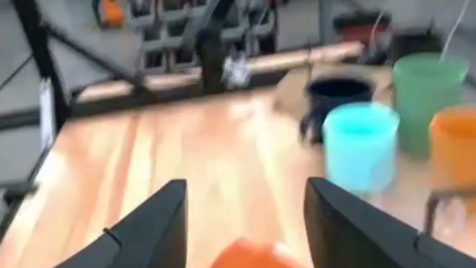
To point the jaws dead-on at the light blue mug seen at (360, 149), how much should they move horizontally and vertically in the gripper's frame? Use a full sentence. In the gripper's own frame, pointing the fingers straight at the light blue mug seen at (360, 149) calls for a shift of 17.1 cm to the right and 14.6 cm down.
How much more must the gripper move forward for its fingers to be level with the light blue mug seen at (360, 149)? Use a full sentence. The light blue mug seen at (360, 149) lies ahead of the gripper tips, along the gripper axis, by 35.7 cm.
